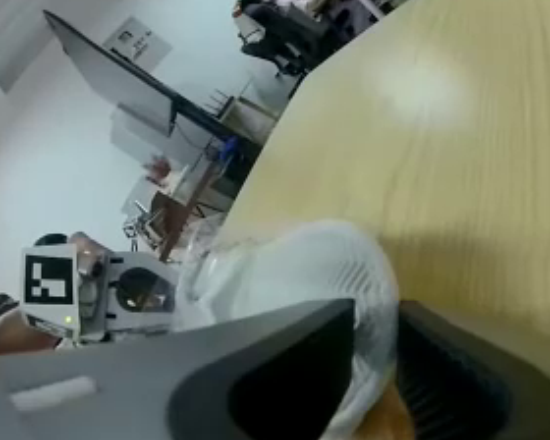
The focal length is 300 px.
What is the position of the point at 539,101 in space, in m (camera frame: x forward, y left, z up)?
(0.102, -0.132, 0.058)

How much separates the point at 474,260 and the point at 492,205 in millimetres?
28

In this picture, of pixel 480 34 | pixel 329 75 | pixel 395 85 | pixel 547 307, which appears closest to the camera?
pixel 547 307

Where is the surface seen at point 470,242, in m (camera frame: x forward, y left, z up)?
(0.118, -0.088, -0.014)

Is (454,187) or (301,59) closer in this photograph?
(454,187)

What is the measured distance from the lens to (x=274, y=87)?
3.51 meters

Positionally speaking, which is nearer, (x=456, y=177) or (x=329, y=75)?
(x=456, y=177)

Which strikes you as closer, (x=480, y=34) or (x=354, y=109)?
(x=480, y=34)

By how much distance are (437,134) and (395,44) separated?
20.1 cm

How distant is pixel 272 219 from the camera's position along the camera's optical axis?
36.1cm

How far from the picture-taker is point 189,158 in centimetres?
248.4

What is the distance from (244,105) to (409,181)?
309.0 centimetres

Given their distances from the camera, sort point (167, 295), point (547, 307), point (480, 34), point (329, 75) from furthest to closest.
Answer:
point (329, 75) > point (167, 295) > point (480, 34) > point (547, 307)

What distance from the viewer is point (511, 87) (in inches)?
4.78

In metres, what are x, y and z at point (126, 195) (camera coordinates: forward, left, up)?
(2.975, 1.449, 0.195)

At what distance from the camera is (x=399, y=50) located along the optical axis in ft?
0.90

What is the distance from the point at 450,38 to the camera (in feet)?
0.64

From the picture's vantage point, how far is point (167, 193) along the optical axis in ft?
7.30

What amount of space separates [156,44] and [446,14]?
3518mm

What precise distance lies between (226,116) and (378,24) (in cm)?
273.5

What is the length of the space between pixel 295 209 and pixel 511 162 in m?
0.22

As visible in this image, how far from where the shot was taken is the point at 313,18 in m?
2.10

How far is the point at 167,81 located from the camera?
3.01 meters
